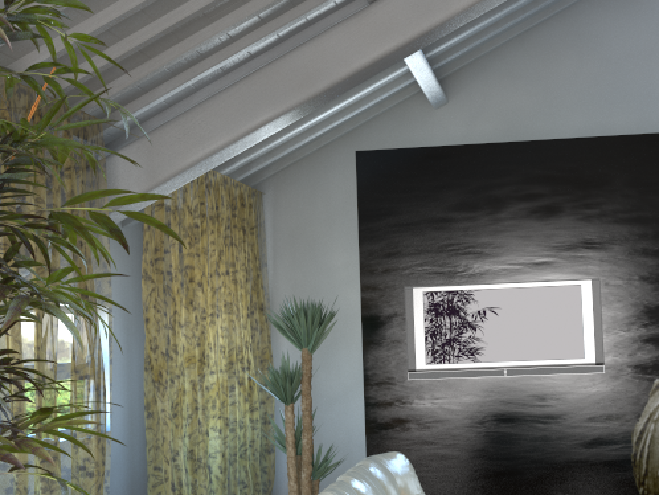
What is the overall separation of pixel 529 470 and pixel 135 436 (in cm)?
327

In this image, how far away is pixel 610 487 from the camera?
25.4 ft

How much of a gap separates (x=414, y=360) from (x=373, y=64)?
2278mm

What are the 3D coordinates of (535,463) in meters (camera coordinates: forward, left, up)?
(7.85, -1.39, -1.46)

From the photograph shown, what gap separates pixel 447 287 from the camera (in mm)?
8009

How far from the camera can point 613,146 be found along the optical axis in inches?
311

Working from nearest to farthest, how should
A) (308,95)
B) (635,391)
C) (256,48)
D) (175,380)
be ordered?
(308,95) < (256,48) < (635,391) < (175,380)

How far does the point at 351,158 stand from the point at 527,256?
247 centimetres

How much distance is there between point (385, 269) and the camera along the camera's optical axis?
8161 mm

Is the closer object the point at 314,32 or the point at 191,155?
the point at 191,155

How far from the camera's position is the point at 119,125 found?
23.6 ft

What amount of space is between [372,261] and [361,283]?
0.57 feet

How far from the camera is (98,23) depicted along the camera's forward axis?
5.81 metres

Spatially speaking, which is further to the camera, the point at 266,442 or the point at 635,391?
the point at 266,442

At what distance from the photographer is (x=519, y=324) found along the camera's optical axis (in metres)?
7.89

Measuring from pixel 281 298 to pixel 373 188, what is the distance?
2117mm

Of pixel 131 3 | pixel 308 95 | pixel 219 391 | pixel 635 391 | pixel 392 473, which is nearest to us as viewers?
pixel 392 473

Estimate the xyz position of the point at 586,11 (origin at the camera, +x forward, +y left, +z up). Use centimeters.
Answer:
(966, -215, 198)

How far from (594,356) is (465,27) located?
2769 millimetres

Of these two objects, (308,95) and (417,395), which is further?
(417,395)

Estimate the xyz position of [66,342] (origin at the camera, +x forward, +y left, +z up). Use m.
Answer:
(10.91, 2.37, -0.86)

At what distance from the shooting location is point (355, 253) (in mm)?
9919

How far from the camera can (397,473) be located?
4.82 metres
